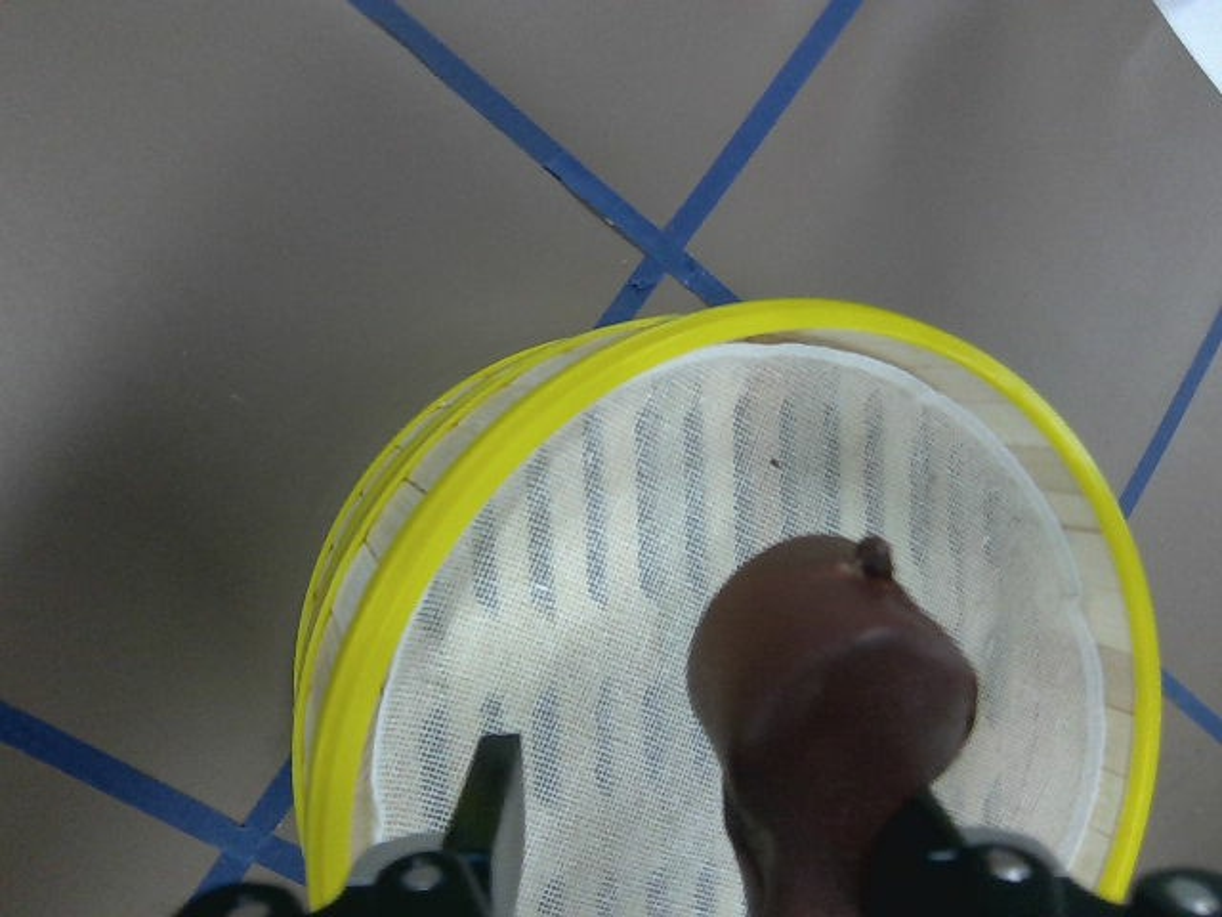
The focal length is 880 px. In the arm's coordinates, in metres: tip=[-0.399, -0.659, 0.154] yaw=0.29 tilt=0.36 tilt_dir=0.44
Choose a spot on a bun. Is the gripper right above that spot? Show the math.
Bun: pixel (831, 688)
Where the gripper would land: (684, 778)
Offset right in the picture ~ 0.006 m
Offset up in the picture ~ 0.026 m
Picture right, in the arm's axes = (cos(yaw), sin(yaw)) = (cos(0.29), sin(0.29)) = (0.958, 0.286)
Picture up, in the arm's axes = (-sin(yaw), cos(yaw)) = (-0.286, 0.958)
Move = offset right * picture right + offset up * picture up = 0.006 * (0.958, 0.286) + 0.026 * (-0.286, 0.958) = (-0.002, 0.027) m
New position = tip + move = (-0.399, -0.659) + (-0.002, 0.027) = (-0.401, -0.632) m
Length of the move = sqrt((-0.002)**2 + 0.027**2) = 0.027 m
Lined up (within 0.02 m)? 0.027 >= 0.02, so no
